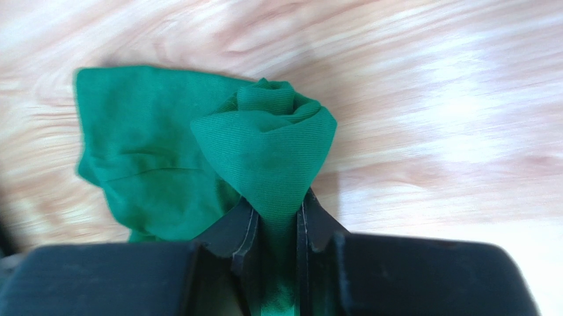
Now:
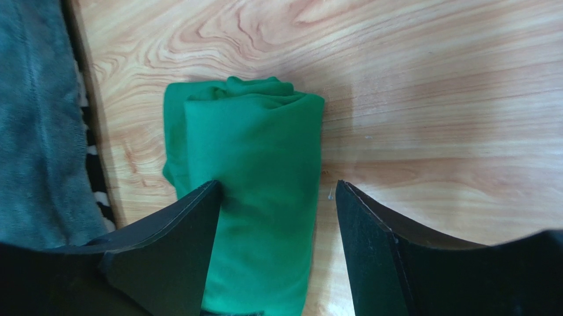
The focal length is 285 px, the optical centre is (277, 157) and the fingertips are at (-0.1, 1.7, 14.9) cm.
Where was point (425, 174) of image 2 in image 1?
[369, 177]
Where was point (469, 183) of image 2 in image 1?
[403, 179]
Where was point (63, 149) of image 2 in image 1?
out of view
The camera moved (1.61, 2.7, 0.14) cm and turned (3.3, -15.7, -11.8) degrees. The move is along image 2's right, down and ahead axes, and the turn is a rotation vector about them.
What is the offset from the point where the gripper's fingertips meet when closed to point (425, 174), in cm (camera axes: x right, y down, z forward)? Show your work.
Match in image 1: (369, 177)
Lens distortion: small
Corrected for the turn = (369, 177) rotated by (-3.3, 15.7, 11.8) degrees = (458, 228)
Parallax in y = 228 - 174 = 54 px
Pixels from centre = 228 - 157 = 71 px
Depth = (focal length * move down - pixels from centre * move ahead) / parallax = (285 * 2.7 - 71 * 0.14) / 54 = (769.5 - 9.94) / 54 = 759.56 / 54 = 14.1 cm
Right of the camera = (x - centre x) * depth / focal length = (425 - 277) * 14.1 / 285 = 7.3 cm
Down from the camera = (y - centre y) * depth / focal length = (174 - 157) * 14.1 / 285 = 0.8 cm
From the fingertips = (right, down, depth) - fingertips = (7.3, 0.8, 14.1) - (-0.1, 1.7, 14.9) = (7.4, -0.9, -0.8) cm
Is that point where the fingertips would close? no
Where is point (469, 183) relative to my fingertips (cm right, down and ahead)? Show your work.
Match in image 1: (403, 179)
Lens distortion: small
Corrected for the turn = (403, 179) rotated by (-3.3, 15.7, 11.8) degrees = (503, 241)
Parallax in y = 241 - 183 = 58 px
Pixels from centre = 241 - 157 = 84 px
Depth = (focal length * move down - pixels from centre * move ahead) / parallax = (285 * 2.7 - 84 * 0.14) / 58 = (769.5 - 11.76) / 58 = 757.74 / 58 = 13.1 cm
Right of the camera = (x - centre x) * depth / focal length = (469 - 277) * 13.1 / 285 = 8.8 cm
Down from the camera = (y - centre y) * depth / focal length = (183 - 157) * 13.1 / 285 = 1.2 cm
From the fingertips = (right, down, depth) - fingertips = (8.8, 1.2, 13.1) - (-0.1, 1.7, 14.9) = (8.9, -0.5, -1.8) cm
Is that point where the fingertips would close? no
